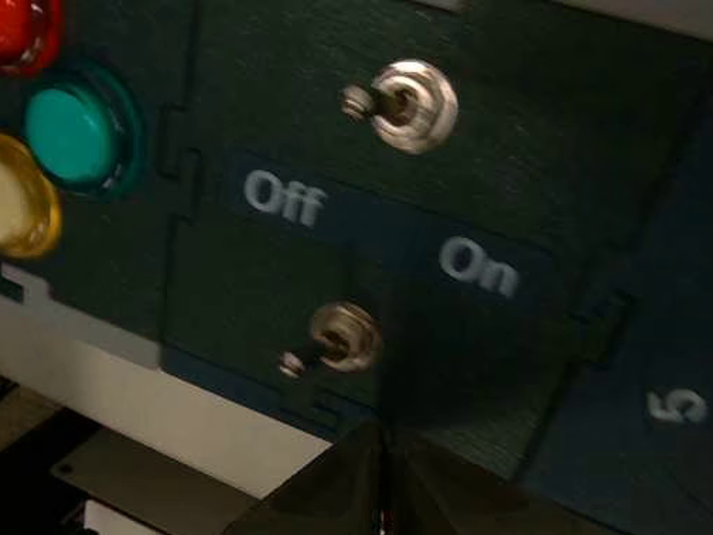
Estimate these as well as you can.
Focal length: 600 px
1. If I'm looking through this camera, how far away is the back-row twin toggle seen at (406, 104) (inches)? Roughly is fine.
5
2. distance from camera to the bottom switch seen at (340, 341) (inches)? Roughly is fine.
6
